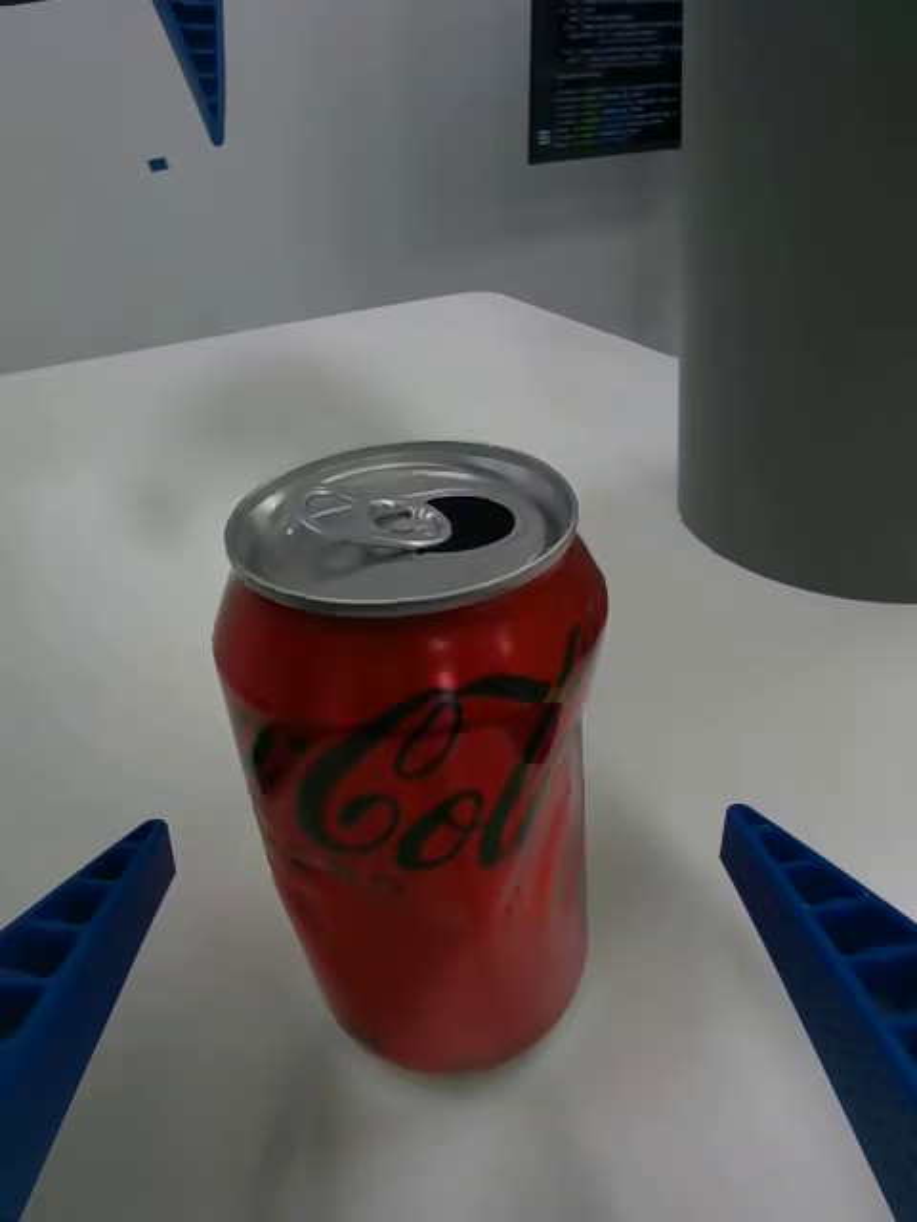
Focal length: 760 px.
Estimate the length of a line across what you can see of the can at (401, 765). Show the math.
Physical span ≈ 12.9 cm
Edge pixels: (383, 1056), (421, 442)
Span in pixels = sqrt((421 - 383)^2 + (1056 - 442)^2) = 615 px
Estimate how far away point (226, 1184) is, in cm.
14.8
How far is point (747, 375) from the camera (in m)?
0.291
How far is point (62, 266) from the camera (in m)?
1.193
